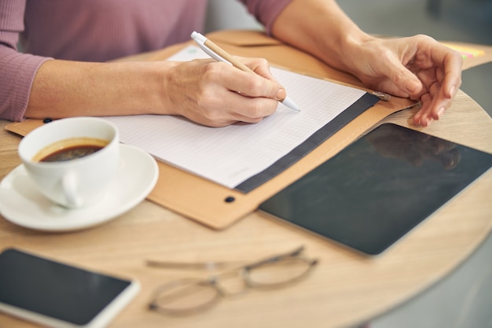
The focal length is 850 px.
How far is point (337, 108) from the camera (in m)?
0.898
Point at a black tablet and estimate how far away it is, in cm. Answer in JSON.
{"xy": [379, 188], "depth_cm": 76.3}
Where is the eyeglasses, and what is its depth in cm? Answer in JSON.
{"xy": [225, 287], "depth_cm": 67.6}
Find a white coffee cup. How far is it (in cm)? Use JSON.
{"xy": [75, 170], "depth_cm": 70.6}
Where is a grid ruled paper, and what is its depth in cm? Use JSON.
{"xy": [239, 140], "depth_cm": 85.7}
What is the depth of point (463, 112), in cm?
90.2
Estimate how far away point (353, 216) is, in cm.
72.8
